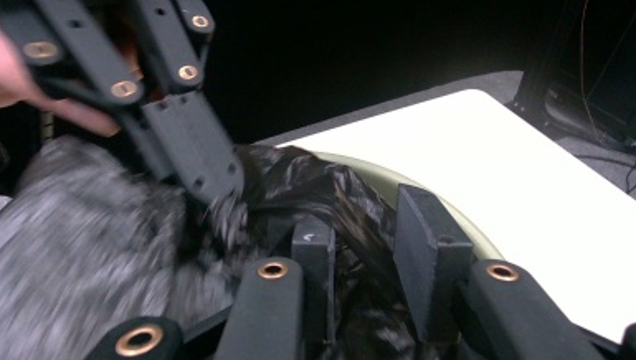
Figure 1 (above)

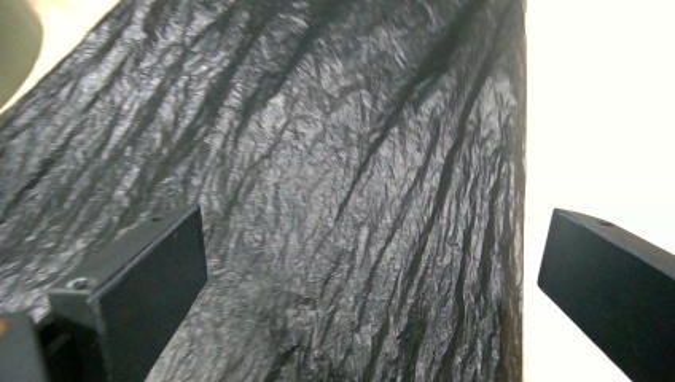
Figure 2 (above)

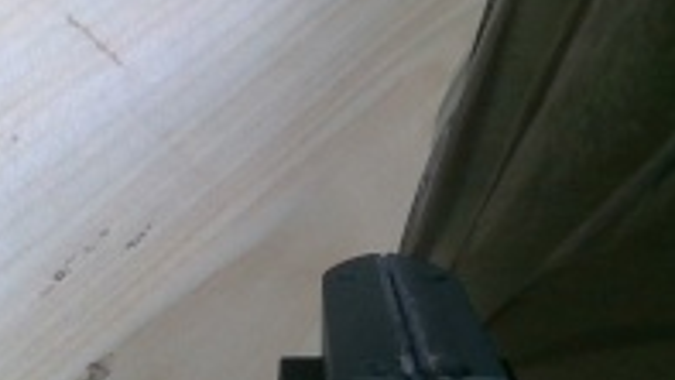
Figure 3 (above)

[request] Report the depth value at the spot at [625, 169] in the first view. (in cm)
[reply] 131.7 cm
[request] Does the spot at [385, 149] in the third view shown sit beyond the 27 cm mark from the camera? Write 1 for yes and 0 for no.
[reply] 0
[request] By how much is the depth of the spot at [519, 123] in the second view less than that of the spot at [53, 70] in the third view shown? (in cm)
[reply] 3.8 cm
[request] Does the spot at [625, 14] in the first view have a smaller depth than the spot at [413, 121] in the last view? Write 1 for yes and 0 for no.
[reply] 0
